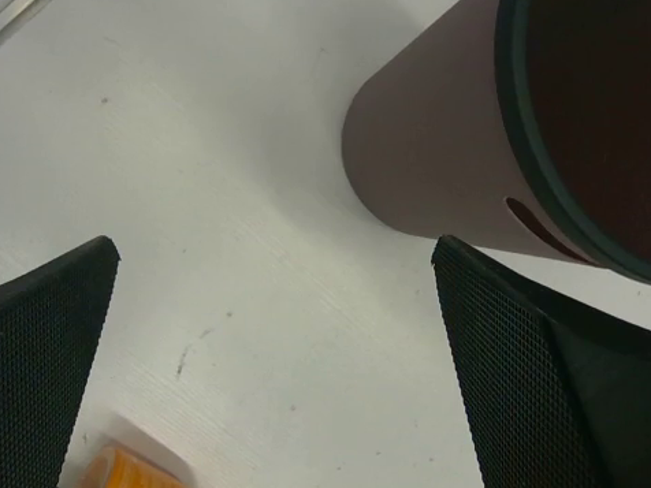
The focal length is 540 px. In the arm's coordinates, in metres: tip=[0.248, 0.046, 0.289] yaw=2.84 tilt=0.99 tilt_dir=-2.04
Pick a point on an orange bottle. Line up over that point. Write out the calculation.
Orange bottle: pixel (125, 483)
Going straight down, the gripper lands at: (188, 260)
Error right in the image ~ -0.040 m
Error up in the image ~ -0.143 m
Image right, in the arm's axes = (cos(yaw), sin(yaw)) = (cos(2.84), sin(2.84)) = (-0.955, 0.297)
Image up, in the arm's axes = (-sin(yaw), cos(yaw)) = (-0.297, -0.955)
Move = error right * image right + error up * image up = -0.040 * (-0.955, 0.297) + (-0.143) * (-0.297, -0.955) = (0.081, 0.125) m
Goal = tip + move = (0.248, 0.046) + (0.081, 0.125) = (0.329, 0.171) m
Length of the move = sqrt(0.081**2 + 0.125**2) = 0.149 m
Lined up already (within 0.02 m)? 0.149 >= 0.02, so no
